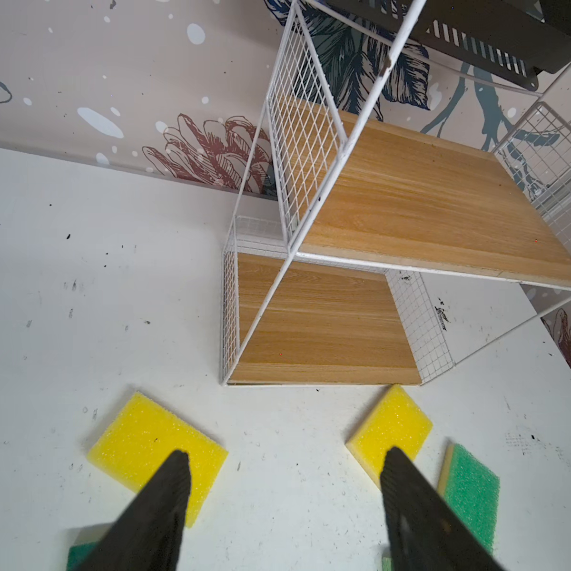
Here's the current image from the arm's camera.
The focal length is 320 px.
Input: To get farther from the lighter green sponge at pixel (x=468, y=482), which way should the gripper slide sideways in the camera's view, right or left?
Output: left
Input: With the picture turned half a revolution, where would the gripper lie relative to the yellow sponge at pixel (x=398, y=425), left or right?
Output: right
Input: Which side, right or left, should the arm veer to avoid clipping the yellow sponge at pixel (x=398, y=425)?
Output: left
